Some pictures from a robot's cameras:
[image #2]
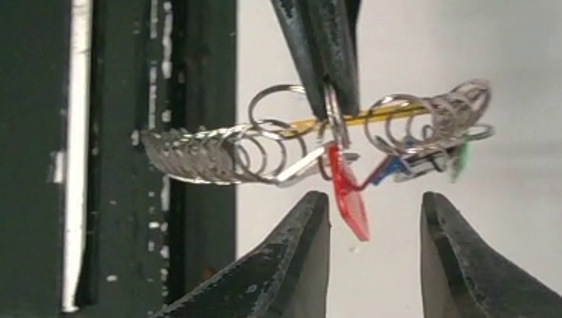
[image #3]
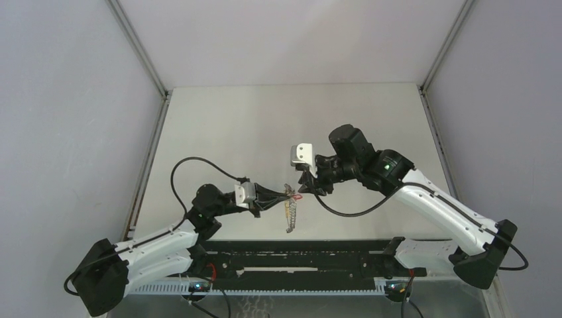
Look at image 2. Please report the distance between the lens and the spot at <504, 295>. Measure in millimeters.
86 millimeters
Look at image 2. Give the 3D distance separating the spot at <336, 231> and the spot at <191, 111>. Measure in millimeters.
115 millimeters
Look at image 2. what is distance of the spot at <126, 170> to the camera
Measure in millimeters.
405 millimeters
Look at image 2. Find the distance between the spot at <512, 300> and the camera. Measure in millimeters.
85 millimeters
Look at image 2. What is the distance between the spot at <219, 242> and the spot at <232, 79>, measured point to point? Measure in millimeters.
100 millimeters
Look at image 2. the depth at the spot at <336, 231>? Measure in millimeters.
393 millimeters
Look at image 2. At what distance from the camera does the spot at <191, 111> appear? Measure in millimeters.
411 millimeters
